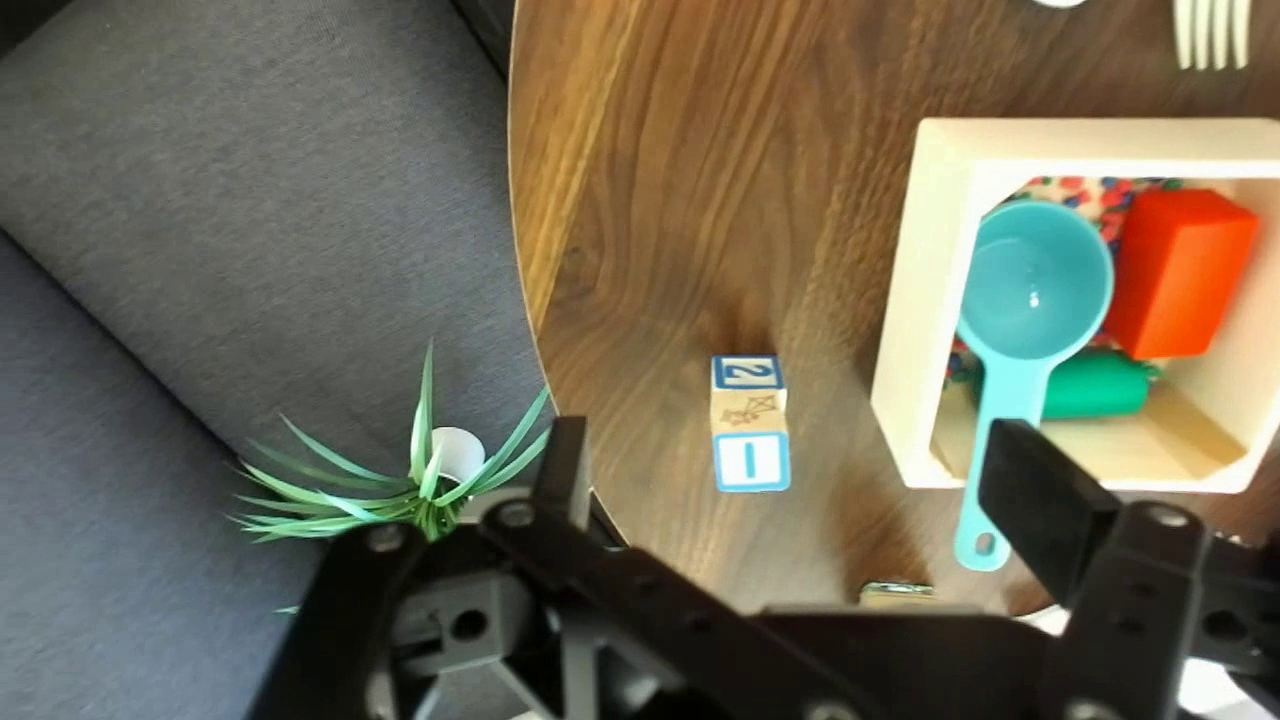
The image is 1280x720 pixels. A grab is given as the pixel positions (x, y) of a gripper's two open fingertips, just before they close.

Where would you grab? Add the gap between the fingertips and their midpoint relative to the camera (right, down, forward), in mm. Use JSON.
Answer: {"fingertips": [[685, 418], [806, 418]], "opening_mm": 52, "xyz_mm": [44, 24, 317]}

